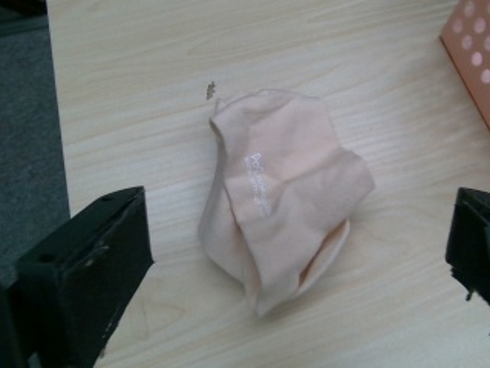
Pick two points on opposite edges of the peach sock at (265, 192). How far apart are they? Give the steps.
Real size ≈ 10.4 cm
Opposite edges: (201, 240), (338, 139)
Size in pixels = √((338 − 201)² + (240 − 139)²) = 170 px
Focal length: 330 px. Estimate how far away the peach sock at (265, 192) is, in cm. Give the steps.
Depth = focal length × real size / size in pixels = 330 × 10.4 / 170 = 20.2 cm
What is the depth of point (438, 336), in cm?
19.6
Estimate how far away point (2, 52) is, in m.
1.04
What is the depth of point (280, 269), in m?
0.18
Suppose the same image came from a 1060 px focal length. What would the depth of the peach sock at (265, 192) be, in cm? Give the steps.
Depth = focal length × real size / size in pixels = 1060 × 10.4 / 170 = 64.8 cm
